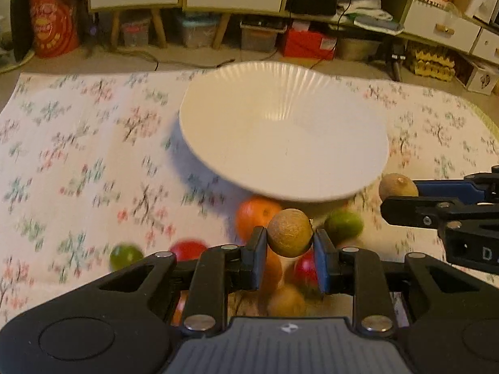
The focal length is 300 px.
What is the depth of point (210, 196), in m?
0.260
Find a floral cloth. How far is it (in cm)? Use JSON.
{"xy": [56, 152], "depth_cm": 25.1}
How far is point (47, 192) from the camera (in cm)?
21.9
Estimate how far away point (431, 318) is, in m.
0.057
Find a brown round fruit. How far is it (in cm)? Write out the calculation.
Location: (289, 232)
Opposite edges: (290, 209), (290, 258)
Apparent span = 258 - 209 = 49 px
True span ≈ 2.5 cm
Depth = focal length × true span / apparent span = 300 × 2.5 / 49 = 15.3 cm
